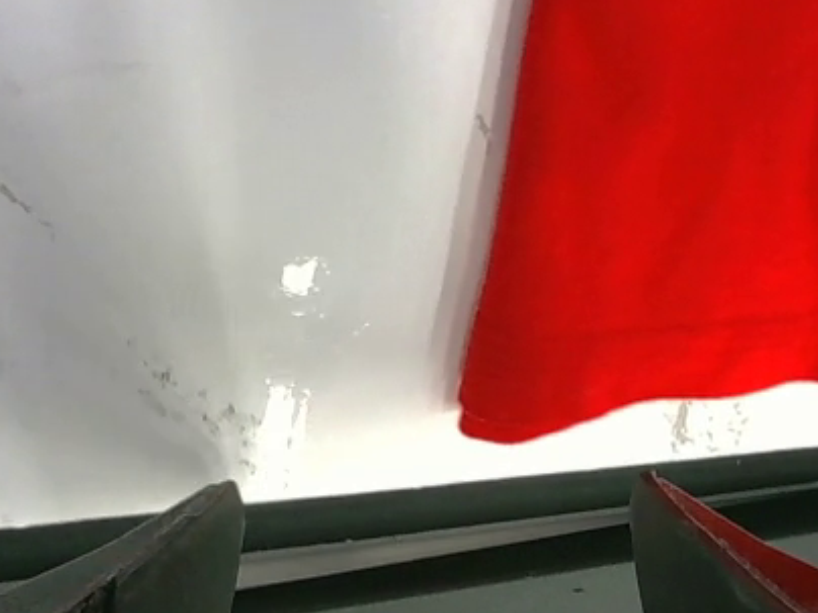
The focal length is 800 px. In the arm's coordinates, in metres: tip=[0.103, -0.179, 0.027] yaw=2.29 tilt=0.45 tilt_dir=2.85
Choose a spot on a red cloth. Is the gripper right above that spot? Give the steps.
Red cloth: at (790, 166)
Where the gripper would land: (392, 435)
Gap right in the picture ≈ 0.078 m
Gap up in the picture ≈ 0.050 m
Picture right, in the arm's axes = (cos(yaw), sin(yaw)) = (cos(2.29), sin(2.29)) = (-0.659, 0.752)
Picture up, in the arm's axes = (-sin(yaw), cos(yaw)) = (-0.752, -0.659)
Move = gap right × picture right + gap up × picture up = 0.078 × (-0.659, 0.752) + 0.050 × (-0.752, -0.659) = (-0.089, 0.026) m
New position = tip + move = (0.103, -0.179) + (-0.089, 0.026) = (0.014, -0.153) m
Length of the move = √((-0.089)² + 0.026²) = 0.093 m
Lined up (within 0.02 m)? 0.093 ≥ 0.02, so no
